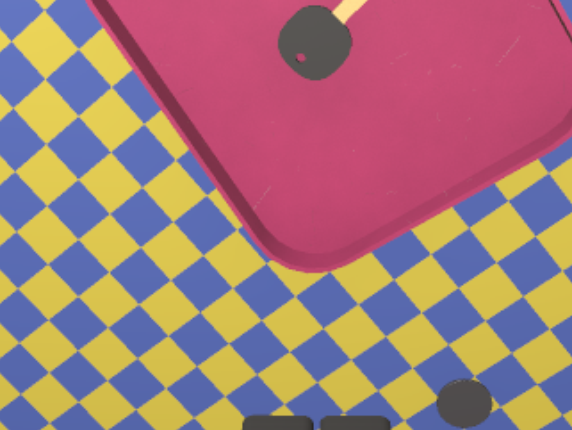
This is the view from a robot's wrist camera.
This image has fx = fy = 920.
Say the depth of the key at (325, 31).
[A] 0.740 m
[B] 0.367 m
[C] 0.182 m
[B]
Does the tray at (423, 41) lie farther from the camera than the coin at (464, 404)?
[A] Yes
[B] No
[B]
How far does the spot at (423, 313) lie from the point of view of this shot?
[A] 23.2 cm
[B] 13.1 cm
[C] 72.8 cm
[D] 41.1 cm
[D]
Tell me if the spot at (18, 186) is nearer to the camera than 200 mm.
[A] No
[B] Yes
[A]
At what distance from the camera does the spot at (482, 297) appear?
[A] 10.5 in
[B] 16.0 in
[B]
